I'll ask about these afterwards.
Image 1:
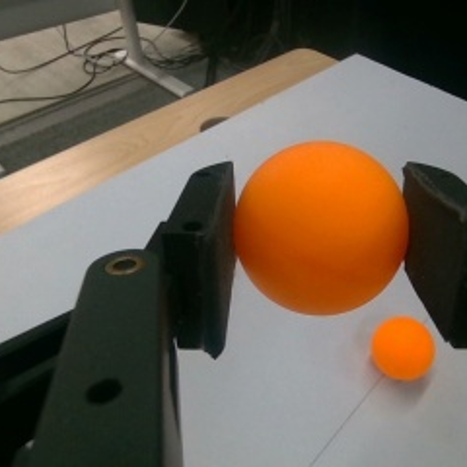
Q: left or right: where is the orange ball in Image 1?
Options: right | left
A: right
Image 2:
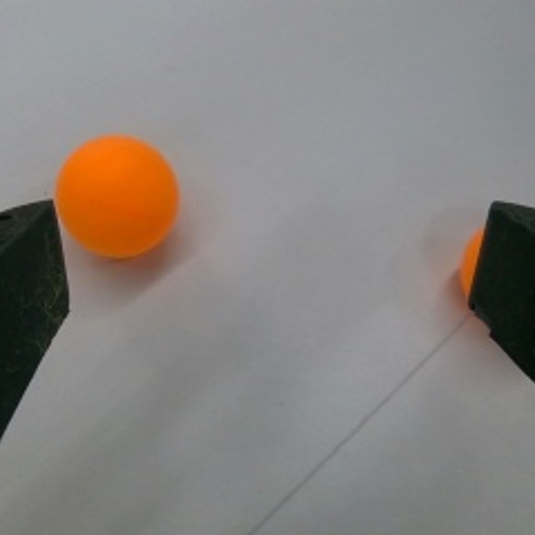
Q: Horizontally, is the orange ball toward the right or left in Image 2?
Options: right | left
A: left
